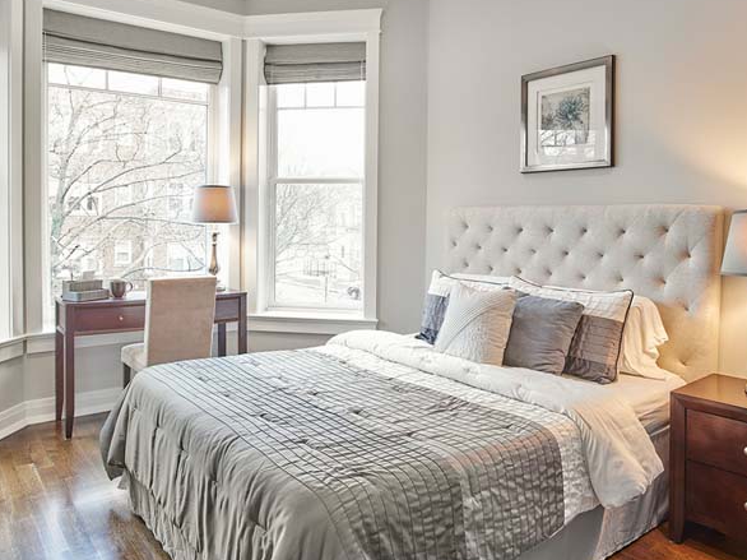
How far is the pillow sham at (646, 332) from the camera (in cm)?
261.5
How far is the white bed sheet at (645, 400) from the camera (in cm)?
237.7
